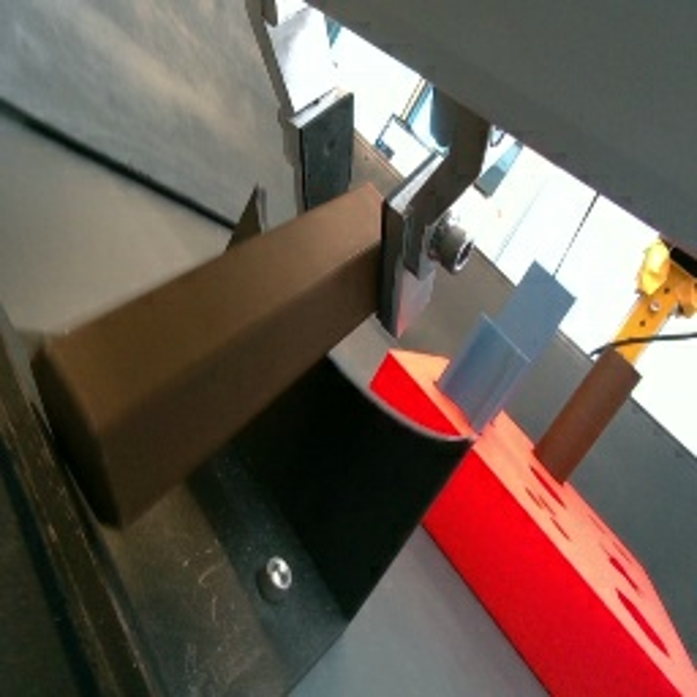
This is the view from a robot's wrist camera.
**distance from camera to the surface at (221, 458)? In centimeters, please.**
16.7 cm

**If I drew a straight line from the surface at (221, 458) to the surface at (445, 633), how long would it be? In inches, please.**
5.0 in

